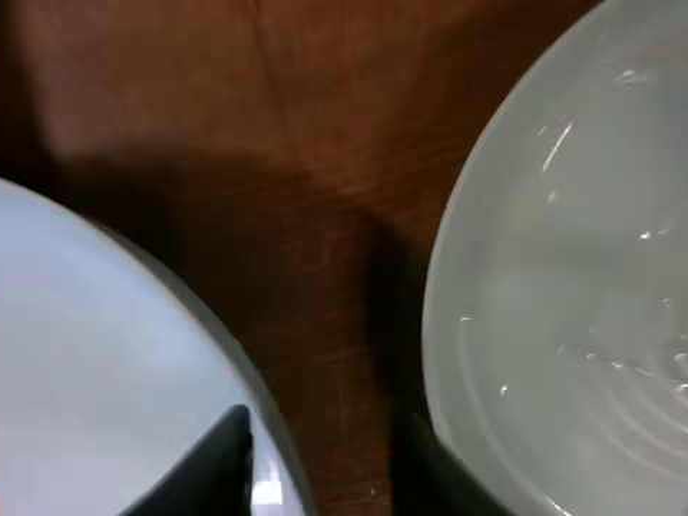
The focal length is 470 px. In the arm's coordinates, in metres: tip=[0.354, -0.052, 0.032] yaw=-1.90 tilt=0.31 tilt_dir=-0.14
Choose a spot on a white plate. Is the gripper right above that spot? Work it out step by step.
White plate: at (604, 306)
Where the gripper would land: (330, 355)
Offset right in the picture ≈ 0.075 m
Offset up in the picture ≈ 0.017 m
Picture right, in the arm's axes = (cos(yaw), sin(yaw)) = (cos(-1.90), sin(-1.90)) = (-0.323, -0.946)
Picture up, in the arm's axes = (-sin(yaw), cos(yaw)) = (0.946, -0.323)
Move = offset right * picture right + offset up * picture up = 0.075 * (-0.323, -0.946) + 0.017 * (0.946, -0.323) = (-0.008, -0.076) m
Target = tip + move = (0.354, -0.052) + (-0.008, -0.076) = (0.346, -0.128) m
Distance to move = sqrt((-0.008)^2 + (-0.076)^2) = 0.076 m
Lined up (within 0.02 m)? 0.076 >= 0.02, so no
